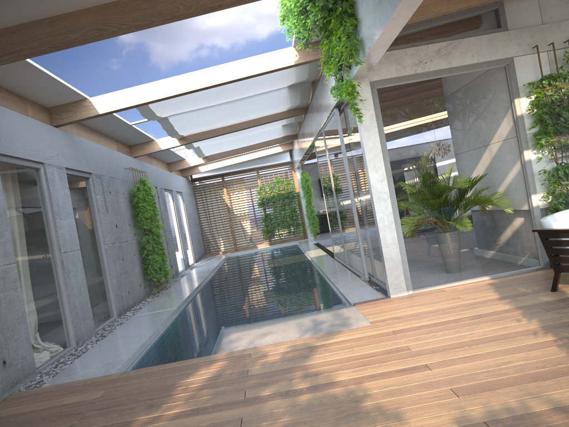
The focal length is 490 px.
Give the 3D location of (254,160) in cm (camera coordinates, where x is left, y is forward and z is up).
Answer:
(120, 1946, 210)

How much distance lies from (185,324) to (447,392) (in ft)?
15.6

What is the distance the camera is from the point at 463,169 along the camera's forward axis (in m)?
6.12

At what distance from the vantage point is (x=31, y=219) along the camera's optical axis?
6041mm

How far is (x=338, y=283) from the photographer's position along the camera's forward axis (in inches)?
311

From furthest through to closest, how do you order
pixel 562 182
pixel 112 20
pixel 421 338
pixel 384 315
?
1. pixel 562 182
2. pixel 384 315
3. pixel 112 20
4. pixel 421 338

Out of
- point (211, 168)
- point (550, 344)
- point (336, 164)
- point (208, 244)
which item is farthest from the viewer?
point (208, 244)

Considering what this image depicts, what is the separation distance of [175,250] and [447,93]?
10.0 m

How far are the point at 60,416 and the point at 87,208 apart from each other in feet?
15.1

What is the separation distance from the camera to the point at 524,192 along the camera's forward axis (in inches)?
242

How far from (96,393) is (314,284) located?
4.80 m

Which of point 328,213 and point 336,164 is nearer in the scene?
point 336,164

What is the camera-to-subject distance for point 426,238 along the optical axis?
6.11 meters

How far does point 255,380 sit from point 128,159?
7.84 metres

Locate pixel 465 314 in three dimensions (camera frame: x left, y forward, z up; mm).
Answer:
(-1744, 4738, -970)

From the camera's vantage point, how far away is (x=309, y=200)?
56.6ft

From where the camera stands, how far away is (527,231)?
615 cm

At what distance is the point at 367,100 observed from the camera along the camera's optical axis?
19.5 ft

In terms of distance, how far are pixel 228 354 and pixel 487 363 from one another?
2.44 meters

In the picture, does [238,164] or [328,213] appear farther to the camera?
[238,164]

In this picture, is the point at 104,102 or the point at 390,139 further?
the point at 104,102

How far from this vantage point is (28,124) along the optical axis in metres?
6.25

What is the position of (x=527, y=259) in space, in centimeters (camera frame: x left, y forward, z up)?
(-303, 615, -57)
